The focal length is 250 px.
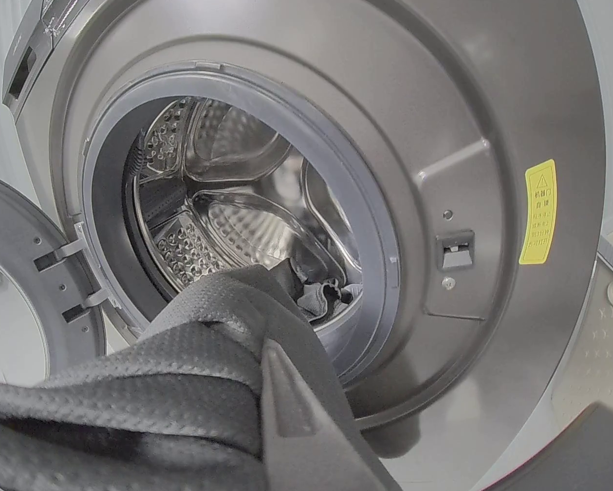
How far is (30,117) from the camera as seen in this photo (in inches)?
6.63

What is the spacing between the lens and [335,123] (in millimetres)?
125

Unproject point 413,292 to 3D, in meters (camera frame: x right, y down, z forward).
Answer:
(0.067, 0.029, 0.158)

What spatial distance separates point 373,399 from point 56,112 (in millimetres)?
426

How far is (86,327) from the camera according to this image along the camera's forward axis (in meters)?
0.245

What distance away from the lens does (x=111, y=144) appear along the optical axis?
0.565 feet

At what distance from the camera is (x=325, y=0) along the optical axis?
3.63 inches

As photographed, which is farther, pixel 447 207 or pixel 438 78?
pixel 447 207

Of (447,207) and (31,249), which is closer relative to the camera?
(447,207)

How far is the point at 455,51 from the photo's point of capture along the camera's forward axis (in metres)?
0.091

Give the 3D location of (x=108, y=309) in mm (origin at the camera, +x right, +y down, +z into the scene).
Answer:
(-271, 103, 286)

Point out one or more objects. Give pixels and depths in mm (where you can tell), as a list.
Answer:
- grey metal front-loading washing machine (359, 26): 97 mm
- shiny steel drum (234, 213): 521 mm
- dark grey knitted garment (88, 416)

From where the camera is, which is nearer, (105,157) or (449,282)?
(449,282)

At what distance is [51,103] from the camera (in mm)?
150

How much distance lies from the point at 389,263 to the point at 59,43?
1.103 ft

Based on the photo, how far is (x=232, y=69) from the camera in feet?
0.387

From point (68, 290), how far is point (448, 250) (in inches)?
14.96

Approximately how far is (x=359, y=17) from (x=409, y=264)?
5.25 inches
